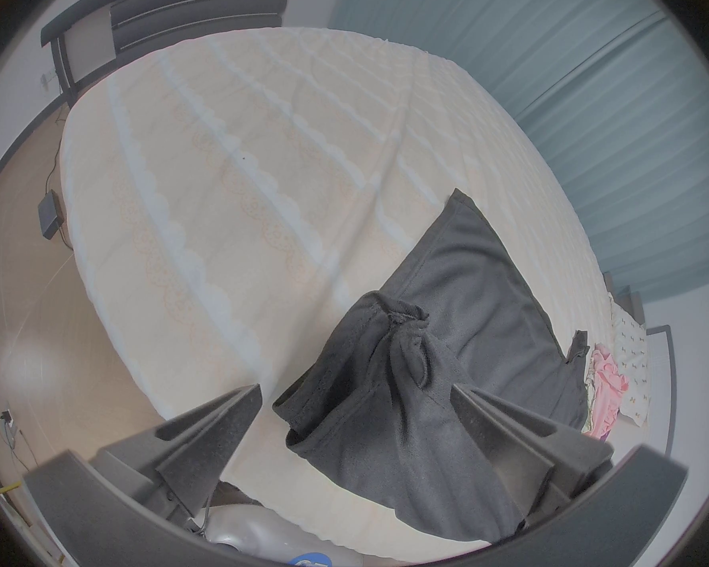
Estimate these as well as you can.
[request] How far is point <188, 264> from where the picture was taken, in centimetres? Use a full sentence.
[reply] The distance between the lens and point <188, 264> is 10.9 cm.
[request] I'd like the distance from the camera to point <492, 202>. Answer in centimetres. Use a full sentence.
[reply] The depth of point <492, 202> is 27.1 cm.
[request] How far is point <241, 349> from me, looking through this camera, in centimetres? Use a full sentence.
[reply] In camera coordinates, point <241, 349> has a depth of 11.0 cm.
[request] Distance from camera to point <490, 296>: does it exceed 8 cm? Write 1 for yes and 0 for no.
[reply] 1
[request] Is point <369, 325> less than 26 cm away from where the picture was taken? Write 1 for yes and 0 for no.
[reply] 1
